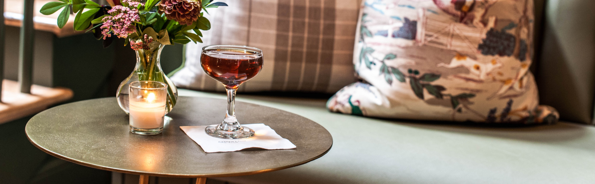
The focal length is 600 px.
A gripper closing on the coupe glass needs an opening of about 7.8 centimeters.
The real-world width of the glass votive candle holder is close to 5.2 centimeters.
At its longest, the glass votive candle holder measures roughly 7.7 centimeters.
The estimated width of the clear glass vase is 7.7 centimeters.
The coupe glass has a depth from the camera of 89.1 centimeters.
